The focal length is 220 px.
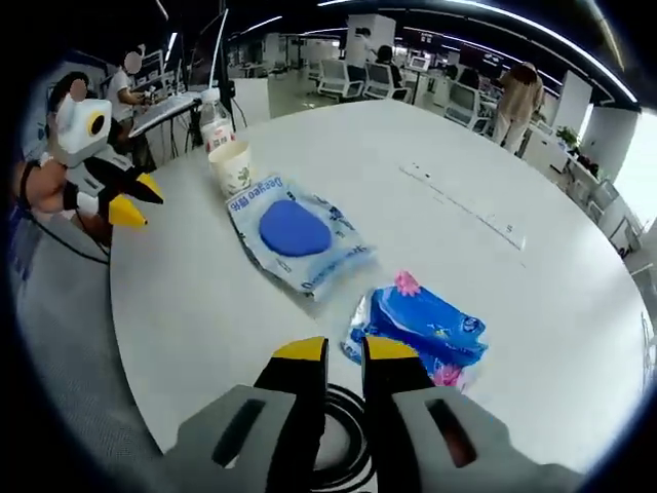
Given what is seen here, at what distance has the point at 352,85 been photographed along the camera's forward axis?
2.458 m

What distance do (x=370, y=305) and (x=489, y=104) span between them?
3.027 m

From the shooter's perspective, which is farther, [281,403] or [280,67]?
[280,67]

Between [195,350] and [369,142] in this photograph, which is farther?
[369,142]

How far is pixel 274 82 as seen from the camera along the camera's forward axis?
159.59 inches

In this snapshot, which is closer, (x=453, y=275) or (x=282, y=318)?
(x=282, y=318)

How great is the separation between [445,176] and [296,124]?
1.387ft

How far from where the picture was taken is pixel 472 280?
239 mm

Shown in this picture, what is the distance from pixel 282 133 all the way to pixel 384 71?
2402 millimetres

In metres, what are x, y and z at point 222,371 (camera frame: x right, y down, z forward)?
(-0.111, 0.126, 0.157)

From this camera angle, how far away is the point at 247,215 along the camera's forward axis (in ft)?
0.941

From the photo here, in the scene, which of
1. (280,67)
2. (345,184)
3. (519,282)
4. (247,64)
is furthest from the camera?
(280,67)

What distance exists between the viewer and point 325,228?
271 millimetres

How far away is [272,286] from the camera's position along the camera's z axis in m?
0.226

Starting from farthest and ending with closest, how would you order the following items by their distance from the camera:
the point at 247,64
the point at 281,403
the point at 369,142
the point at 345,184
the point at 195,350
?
the point at 247,64
the point at 369,142
the point at 345,184
the point at 195,350
the point at 281,403

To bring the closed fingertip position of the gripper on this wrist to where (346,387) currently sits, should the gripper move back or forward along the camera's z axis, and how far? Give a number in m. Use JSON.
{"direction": "forward", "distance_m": 0.033}

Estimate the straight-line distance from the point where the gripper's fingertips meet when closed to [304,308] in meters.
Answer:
0.097

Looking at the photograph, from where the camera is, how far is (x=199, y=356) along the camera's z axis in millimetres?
162

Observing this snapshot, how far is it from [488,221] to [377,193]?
0.206 metres

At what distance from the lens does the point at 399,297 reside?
0.727 feet

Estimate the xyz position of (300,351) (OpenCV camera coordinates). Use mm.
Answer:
(-18, 53, 92)

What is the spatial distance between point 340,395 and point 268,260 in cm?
16.1

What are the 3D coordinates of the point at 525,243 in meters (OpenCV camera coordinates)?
(0.339, 0.009, 0.288)

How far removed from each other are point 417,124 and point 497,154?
1.003 ft

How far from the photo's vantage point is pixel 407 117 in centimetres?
67.8

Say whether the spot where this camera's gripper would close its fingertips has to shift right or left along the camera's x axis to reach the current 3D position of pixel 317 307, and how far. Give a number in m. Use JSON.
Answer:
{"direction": "left", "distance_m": 0.033}

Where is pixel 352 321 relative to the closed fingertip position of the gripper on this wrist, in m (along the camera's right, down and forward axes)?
(0.001, 0.019, 0.057)
